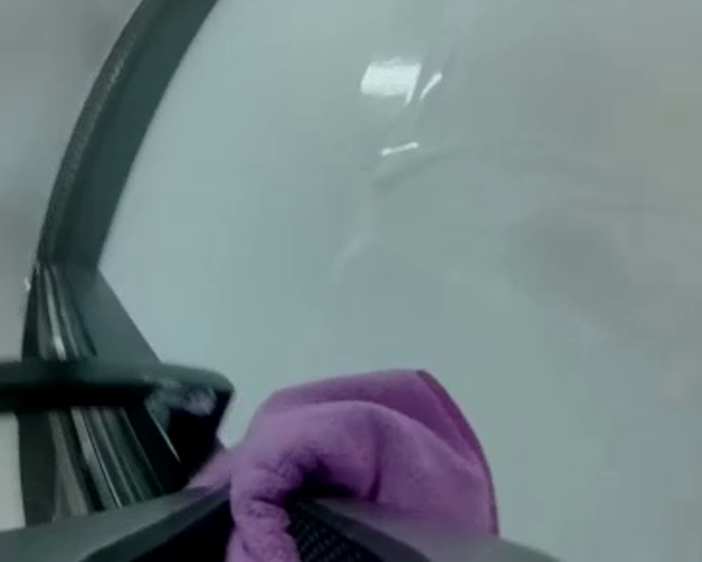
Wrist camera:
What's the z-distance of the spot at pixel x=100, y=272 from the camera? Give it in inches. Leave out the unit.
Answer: 12.7
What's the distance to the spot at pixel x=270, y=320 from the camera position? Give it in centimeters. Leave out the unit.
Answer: 16.7
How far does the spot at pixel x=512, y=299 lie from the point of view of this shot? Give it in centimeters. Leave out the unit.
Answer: 11.8
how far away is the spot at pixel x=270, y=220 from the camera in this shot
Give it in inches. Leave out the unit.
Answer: 7.4
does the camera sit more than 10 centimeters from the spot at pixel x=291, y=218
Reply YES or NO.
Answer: YES.
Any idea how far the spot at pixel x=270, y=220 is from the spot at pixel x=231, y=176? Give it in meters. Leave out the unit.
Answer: 0.068
